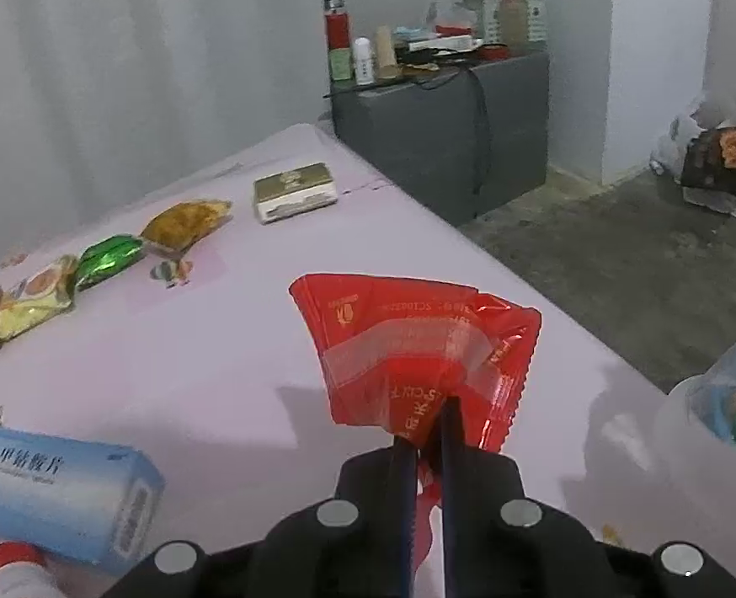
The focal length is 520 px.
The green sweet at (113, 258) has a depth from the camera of 44.9 cm.
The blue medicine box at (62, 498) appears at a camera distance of 22.9 cm.
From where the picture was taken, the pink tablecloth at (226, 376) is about 33.4 cm away.
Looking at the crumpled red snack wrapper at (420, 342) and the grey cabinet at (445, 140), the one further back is the grey cabinet.
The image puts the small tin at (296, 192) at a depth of 47.4 cm.
